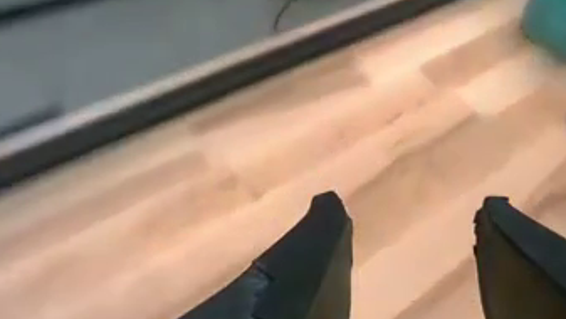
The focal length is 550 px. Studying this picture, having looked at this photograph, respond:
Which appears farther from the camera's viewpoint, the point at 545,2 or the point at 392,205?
the point at 545,2

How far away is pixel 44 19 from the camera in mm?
1641

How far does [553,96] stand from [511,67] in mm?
53

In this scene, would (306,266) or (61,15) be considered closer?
(306,266)

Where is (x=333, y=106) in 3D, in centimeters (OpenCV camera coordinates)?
(4.7, -4.8, 49.1)

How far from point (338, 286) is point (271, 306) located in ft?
0.065

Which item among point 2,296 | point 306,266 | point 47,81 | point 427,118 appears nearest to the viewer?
point 306,266

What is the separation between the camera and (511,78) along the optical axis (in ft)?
1.759

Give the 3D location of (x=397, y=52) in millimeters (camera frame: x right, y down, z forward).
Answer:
(116, -108, 536)

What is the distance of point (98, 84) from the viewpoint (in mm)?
1528

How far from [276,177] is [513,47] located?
1.030ft

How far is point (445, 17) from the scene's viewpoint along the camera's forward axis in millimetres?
576

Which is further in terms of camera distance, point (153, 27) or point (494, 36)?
point (153, 27)

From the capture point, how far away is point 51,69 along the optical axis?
1542mm

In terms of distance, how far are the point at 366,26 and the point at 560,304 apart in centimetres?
50.0

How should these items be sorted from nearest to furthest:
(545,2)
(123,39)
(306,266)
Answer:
(306,266) < (545,2) < (123,39)

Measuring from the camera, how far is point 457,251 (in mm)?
423

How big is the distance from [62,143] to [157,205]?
0.277ft

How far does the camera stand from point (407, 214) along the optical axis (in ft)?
1.435

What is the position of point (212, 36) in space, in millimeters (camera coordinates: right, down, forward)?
(-206, -374, 1670)

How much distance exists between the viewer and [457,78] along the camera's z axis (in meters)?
0.527

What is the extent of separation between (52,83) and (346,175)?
126.6 cm

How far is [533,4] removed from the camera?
1.841 feet
